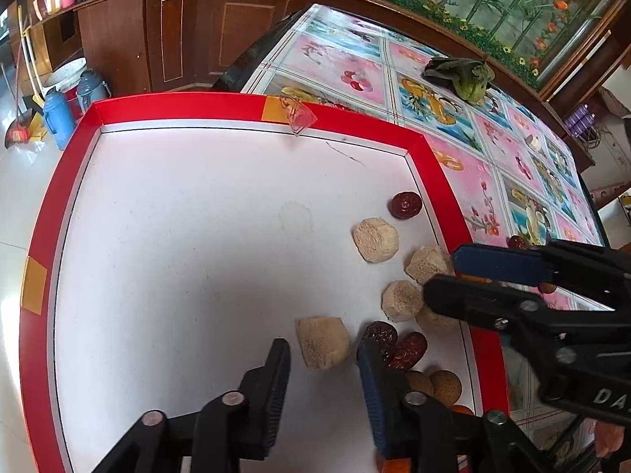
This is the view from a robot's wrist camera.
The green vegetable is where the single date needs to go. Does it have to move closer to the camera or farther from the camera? farther
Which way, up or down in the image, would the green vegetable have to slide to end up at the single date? down
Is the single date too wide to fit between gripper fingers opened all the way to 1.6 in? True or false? false
